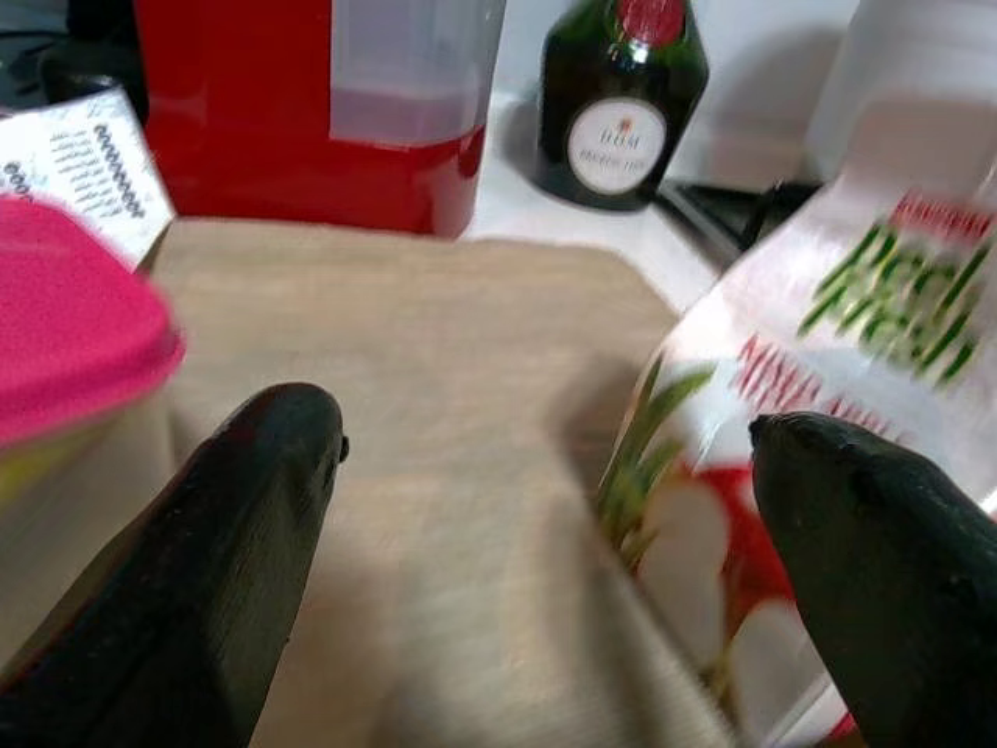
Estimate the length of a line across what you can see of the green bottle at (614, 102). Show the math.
Real span ~ 9.2 cm
Opposite edges: (541, 98), (693, 108)
Span in pixels = sqrt((693 - 541)**2 + (108 - 98)**2) = 152 px
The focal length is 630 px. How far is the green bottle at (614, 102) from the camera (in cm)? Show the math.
Distance = focal length * real span / span in pixels = 630 * 9.2 / 152 = 38.1 cm
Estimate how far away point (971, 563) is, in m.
0.06
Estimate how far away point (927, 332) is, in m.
0.12
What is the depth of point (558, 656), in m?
0.14
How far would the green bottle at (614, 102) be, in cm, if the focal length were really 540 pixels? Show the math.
Distance = focal length * real span / span in pixels = 540 * 9.2 / 152 = 32.7 cm
